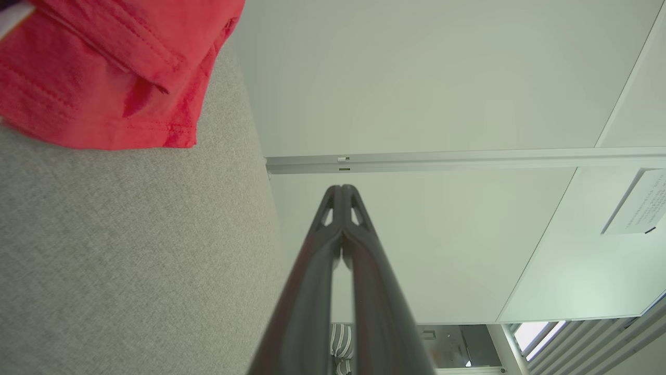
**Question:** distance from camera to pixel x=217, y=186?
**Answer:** around 25.2 centimeters

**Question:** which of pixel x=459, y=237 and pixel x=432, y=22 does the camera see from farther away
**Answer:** pixel x=459, y=237

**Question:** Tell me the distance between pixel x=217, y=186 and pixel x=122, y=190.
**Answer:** around 10.7 centimeters

